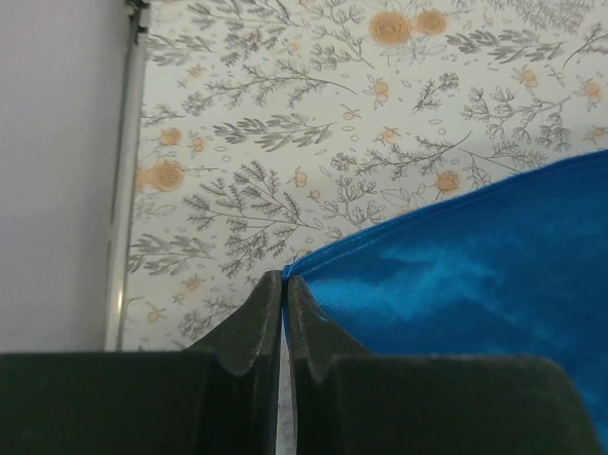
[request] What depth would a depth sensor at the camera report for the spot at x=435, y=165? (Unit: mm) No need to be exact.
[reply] 362
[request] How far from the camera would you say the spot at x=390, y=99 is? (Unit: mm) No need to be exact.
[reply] 377
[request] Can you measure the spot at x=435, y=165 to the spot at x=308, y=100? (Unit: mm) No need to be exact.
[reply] 130
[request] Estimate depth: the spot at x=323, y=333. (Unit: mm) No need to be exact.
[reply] 89
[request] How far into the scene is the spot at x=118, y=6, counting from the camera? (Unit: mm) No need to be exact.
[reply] 406
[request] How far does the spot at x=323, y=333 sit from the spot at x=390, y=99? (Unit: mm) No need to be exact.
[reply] 330
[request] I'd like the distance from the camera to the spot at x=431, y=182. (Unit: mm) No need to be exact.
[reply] 359
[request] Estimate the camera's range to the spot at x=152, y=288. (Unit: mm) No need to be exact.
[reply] 335
